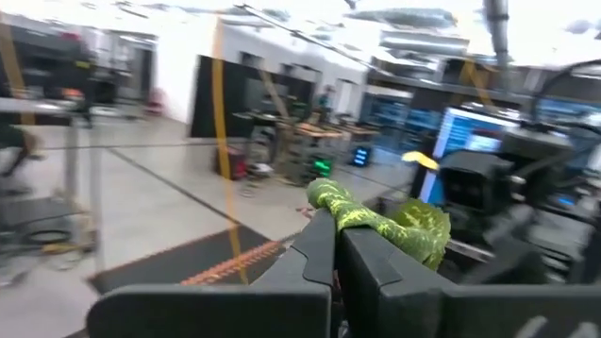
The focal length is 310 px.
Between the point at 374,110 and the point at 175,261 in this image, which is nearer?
the point at 175,261

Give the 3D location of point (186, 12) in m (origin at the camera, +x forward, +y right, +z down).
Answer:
(5.385, -2.012, -2.751)

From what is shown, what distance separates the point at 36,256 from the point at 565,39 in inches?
224.51

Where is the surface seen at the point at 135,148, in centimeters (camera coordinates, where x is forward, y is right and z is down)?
(509.0, -275.2, -33.7)

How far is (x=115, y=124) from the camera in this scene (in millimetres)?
5768

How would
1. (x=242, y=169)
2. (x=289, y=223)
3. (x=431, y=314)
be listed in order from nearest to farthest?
(x=431, y=314) → (x=289, y=223) → (x=242, y=169)

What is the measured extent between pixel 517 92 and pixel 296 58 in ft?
11.833

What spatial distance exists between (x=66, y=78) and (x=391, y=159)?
507.3 cm

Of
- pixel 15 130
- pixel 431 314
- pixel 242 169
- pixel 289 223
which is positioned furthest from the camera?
pixel 242 169

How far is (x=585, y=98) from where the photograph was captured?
13.270ft

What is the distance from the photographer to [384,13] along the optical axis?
439.5 cm

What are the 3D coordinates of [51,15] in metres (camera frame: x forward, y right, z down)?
(4.294, -3.492, -2.149)

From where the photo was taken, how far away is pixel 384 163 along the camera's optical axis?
19.860 ft

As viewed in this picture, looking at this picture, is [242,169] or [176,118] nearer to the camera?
[242,169]

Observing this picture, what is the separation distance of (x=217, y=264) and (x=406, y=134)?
4.416 meters

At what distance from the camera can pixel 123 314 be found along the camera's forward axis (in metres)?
0.035

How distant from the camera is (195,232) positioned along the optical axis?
2.903 meters

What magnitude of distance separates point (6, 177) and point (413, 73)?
18.434 feet

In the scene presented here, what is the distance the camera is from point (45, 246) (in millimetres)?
2282

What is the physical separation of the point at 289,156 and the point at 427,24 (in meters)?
2.886

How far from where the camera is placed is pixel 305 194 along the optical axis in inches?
181.77

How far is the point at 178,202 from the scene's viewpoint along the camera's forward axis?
3.476m

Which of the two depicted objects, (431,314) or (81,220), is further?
(81,220)
